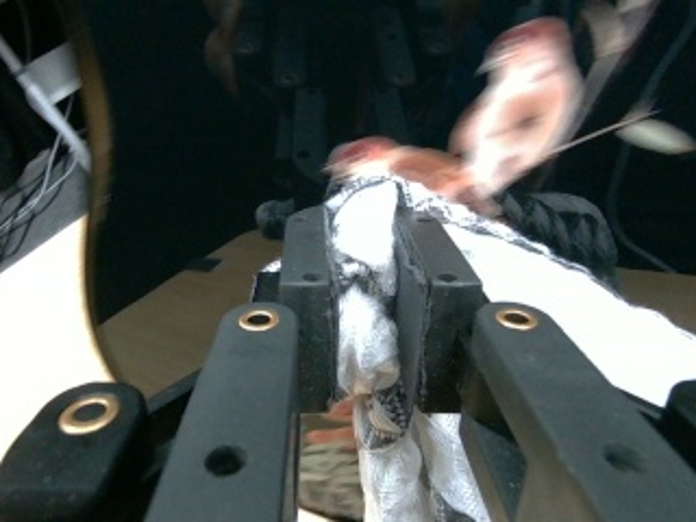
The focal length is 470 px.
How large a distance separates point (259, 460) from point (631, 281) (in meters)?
0.267

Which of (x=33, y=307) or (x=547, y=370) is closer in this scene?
(x=547, y=370)

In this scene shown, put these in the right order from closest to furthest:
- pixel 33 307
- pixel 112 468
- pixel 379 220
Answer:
pixel 112 468
pixel 379 220
pixel 33 307

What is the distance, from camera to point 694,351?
9.3cm

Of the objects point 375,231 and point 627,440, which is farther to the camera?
point 375,231

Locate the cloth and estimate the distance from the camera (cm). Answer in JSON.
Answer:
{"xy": [366, 316], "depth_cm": 9.7}

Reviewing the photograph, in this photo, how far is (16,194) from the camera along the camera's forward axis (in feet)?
5.718

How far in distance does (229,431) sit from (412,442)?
4.8 centimetres

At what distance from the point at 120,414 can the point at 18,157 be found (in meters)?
2.178

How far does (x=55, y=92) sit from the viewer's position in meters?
1.600

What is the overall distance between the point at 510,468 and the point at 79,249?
0.406 metres

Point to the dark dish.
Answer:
(179,164)

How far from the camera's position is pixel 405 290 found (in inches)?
3.57

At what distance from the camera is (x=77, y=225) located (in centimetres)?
40.9

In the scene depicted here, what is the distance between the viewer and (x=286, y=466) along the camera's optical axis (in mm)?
49

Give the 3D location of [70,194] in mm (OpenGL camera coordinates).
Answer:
(-1017, 244, -1677)

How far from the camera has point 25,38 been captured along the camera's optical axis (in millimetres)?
1577

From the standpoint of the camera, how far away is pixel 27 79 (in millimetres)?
1517

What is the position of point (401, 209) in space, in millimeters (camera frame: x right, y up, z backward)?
(12, 11, -107)
